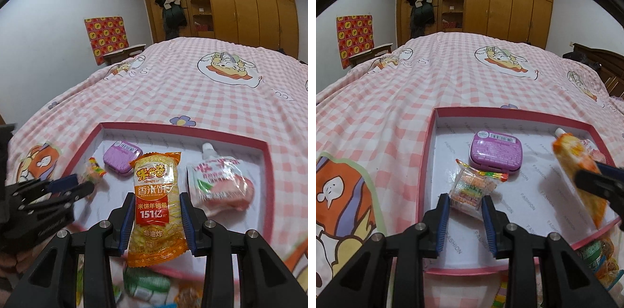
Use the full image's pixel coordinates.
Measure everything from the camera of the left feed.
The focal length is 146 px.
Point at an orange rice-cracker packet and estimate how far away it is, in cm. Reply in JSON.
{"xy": [156, 204], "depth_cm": 10.6}
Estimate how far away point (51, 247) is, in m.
0.048
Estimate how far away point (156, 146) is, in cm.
22.5
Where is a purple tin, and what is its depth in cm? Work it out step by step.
Position in the image: (120, 159)
Edge pixels: (114, 171), (129, 142)
Apparent size = sqrt((129 - 114)^2 + (171 - 142)^2) = 33 px
Physical size: about 4.8 cm
Depth = focal length * physical size / apparent size = 146 * 4.8 / 33 = 21.2 cm
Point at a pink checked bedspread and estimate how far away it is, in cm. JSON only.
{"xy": [205, 95], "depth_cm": 33.7}
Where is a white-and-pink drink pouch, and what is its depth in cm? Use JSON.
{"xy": [220, 180], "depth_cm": 14.4}
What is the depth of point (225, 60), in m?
0.492
